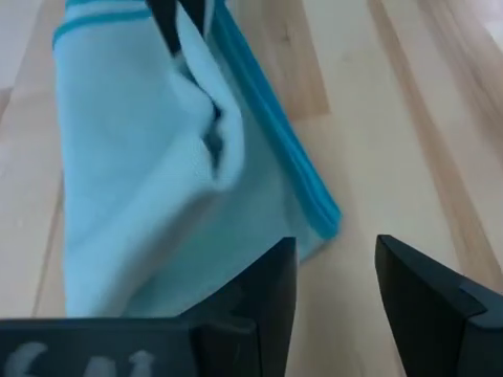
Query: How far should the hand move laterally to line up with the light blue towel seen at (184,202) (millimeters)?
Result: 49 mm to the left.
